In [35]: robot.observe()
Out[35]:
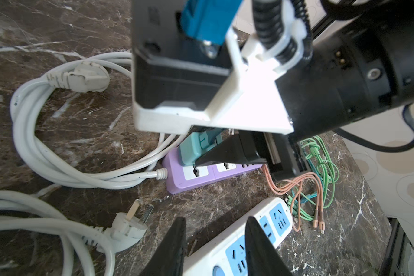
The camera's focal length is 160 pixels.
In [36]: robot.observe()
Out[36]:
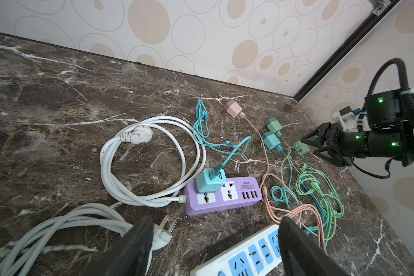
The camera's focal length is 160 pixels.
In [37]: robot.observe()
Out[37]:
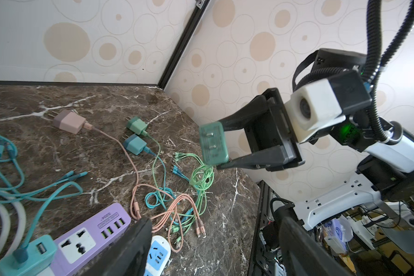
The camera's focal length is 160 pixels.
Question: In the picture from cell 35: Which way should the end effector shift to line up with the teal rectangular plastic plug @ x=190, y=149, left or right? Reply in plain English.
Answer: Pretty sure it's left.

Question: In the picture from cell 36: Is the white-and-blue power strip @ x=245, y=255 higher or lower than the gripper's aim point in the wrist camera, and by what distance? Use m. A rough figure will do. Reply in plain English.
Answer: Jog 0.18 meters down.

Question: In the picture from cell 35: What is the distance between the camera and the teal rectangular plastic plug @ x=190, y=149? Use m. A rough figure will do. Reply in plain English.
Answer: It's roughly 0.16 meters from the lens.

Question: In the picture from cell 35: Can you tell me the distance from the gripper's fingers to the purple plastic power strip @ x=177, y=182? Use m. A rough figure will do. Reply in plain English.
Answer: Roughly 0.10 meters.

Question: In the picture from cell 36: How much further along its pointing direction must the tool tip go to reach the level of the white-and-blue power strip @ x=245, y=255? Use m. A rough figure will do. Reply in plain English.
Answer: 0.08 meters.

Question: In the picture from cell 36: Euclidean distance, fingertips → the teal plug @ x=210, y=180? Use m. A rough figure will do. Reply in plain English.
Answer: roughly 0.15 meters

